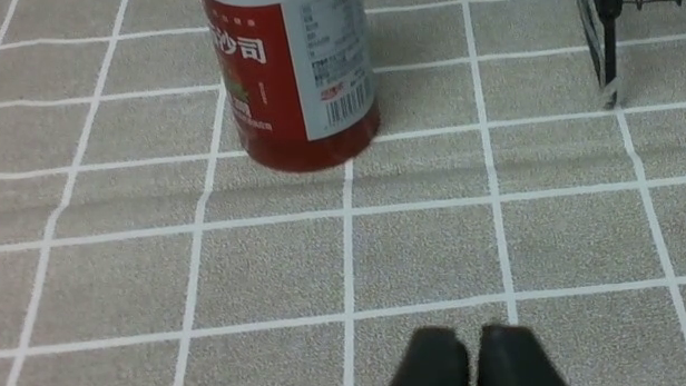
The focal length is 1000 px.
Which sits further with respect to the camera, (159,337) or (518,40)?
(518,40)

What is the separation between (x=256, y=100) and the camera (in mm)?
318

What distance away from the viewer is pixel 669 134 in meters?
0.333

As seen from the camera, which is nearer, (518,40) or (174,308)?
(174,308)

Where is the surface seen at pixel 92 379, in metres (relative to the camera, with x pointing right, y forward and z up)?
(-0.068, 0.290, -0.051)

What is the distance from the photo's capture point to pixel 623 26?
377 mm

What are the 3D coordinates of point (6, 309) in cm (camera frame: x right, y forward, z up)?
(-9.9, 31.3, -3.4)

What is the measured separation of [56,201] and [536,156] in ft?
0.524

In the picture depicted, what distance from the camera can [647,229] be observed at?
0.303 meters

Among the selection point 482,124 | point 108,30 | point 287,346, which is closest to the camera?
point 287,346

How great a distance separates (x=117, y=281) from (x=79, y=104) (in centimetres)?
9.4

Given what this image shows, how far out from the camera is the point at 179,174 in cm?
34.7

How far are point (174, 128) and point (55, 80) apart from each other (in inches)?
2.36

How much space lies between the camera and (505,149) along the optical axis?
1.105 ft

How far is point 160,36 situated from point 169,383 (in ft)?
0.554

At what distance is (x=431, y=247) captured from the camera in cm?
30.9

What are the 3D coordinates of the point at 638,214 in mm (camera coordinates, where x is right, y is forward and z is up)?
(92, 308, -7)

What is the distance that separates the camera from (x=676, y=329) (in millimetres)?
276

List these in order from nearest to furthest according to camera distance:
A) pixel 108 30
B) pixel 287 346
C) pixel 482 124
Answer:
pixel 287 346, pixel 482 124, pixel 108 30

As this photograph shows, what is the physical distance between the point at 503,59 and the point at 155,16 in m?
0.145

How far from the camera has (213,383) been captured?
0.284 m

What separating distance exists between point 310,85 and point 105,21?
0.143 metres

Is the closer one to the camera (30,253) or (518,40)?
(30,253)
